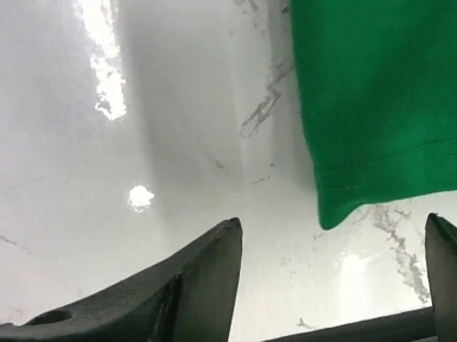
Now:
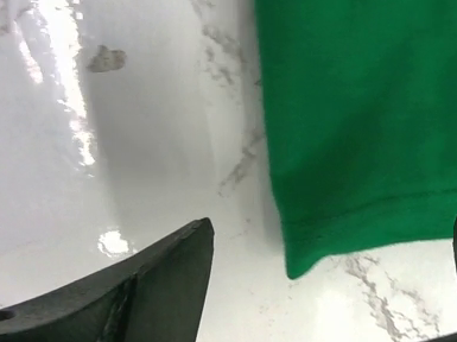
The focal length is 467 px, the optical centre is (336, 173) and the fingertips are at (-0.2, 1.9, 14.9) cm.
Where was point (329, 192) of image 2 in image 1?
[365, 134]
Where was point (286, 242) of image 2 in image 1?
[320, 189]
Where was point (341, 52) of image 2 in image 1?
out of view
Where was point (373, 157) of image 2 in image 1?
[416, 96]
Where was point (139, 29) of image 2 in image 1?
out of view
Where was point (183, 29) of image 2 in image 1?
out of view
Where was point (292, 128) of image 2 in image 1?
[324, 61]
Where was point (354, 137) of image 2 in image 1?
[395, 73]
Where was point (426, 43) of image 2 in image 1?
out of view
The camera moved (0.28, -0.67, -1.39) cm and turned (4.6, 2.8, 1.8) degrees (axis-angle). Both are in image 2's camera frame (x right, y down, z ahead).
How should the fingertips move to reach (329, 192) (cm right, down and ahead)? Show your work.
In image 1: (365, 134)
Lens distortion: small
Without the rotation = (365, 134) rotated by (-4.6, -2.8, -1.8) degrees = (341, 171)
Parallax in y = 171 - 192 = -21 px
Pixels from centre = 171 - 173 = -2 px
Depth = (focal length · move down - pixels from centre · move ahead) / parallax = (467 · (-0.67) - (-2) · (-1.39)) / (-21) = (-312.89 - 2.78) / (-21) = -315.67 / (-21) = 15.0 cm
Right of the camera = (x - centre x) · depth / focal length = (329 - 336) · 15.0 / 467 = -0.2 cm
Down from the camera = (y - centre y) · depth / focal length = (192 - 173) · 15.0 / 467 = 0.6 cm
Offset = (right, down, depth) - fingertips = (-0.2, 0.6, 15.0) - (-0.2, 1.9, 14.9) = (0.0, -1.3, 0.1) cm
Would closing now pinch that exact spot? maybe
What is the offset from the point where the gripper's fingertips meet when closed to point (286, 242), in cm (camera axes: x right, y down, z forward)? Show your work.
In image 1: (320, 189)
Lens distortion: small
Without the rotation = (320, 189) rotated by (-4.6, -2.8, -1.8) degrees = (298, 228)
Parallax in y = 228 - 242 = -14 px
Pixels from centre = 228 - 173 = 55 px
Depth = (focal length · move down - pixels from centre · move ahead) / parallax = (467 · (-0.67) - 55 · (-1.39)) / (-14) = (-312.89 - (-76.45)) / (-14) = -236.44 / (-14) = 16.9 cm
Right of the camera = (x - centre x) · depth / focal length = (286 - 336) · 16.9 / 467 = -1.8 cm
Down from the camera = (y - centre y) · depth / focal length = (242 - 173) · 16.9 / 467 = 2.5 cm
Offset = (right, down, depth) - fingertips = (-1.8, 2.5, 16.9) - (-0.2, 1.9, 14.9) = (-1.6, 0.6, 2.0) cm
Would closing now pinch that exact spot? no
